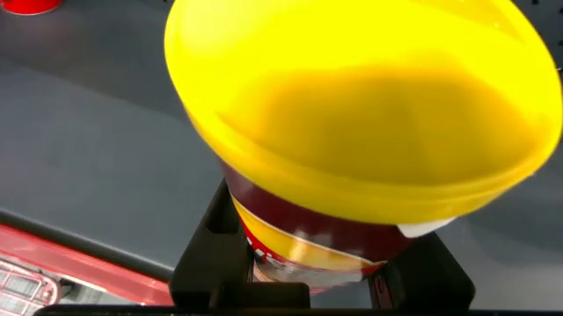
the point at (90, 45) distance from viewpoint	324 mm
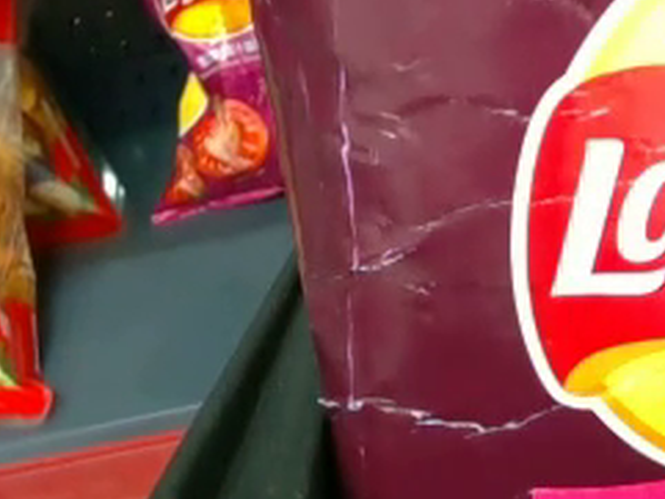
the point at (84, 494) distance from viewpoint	419 mm
